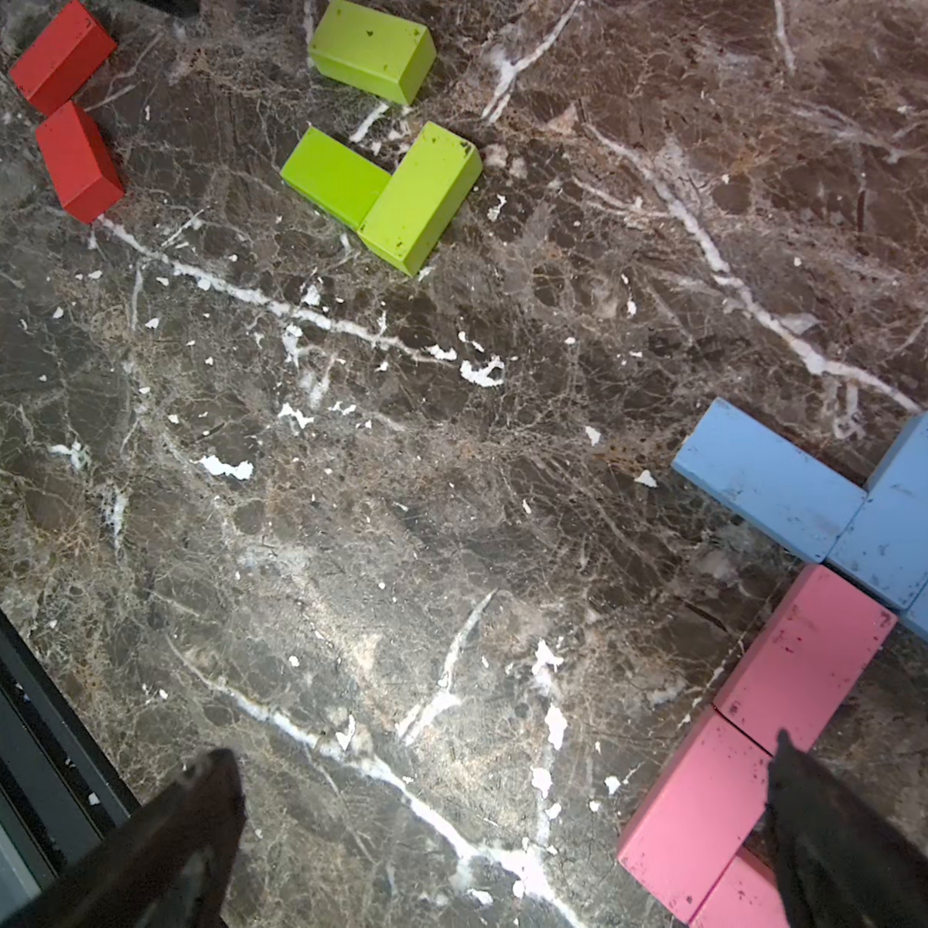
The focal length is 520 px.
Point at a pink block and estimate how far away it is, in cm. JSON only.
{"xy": [700, 810], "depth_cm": 18.0}
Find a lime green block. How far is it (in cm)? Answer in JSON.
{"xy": [370, 49], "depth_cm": 25.9}
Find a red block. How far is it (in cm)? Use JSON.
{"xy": [70, 49], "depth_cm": 31.0}
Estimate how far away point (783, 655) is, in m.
0.181
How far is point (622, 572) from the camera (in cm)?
21.1
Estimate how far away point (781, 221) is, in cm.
21.6
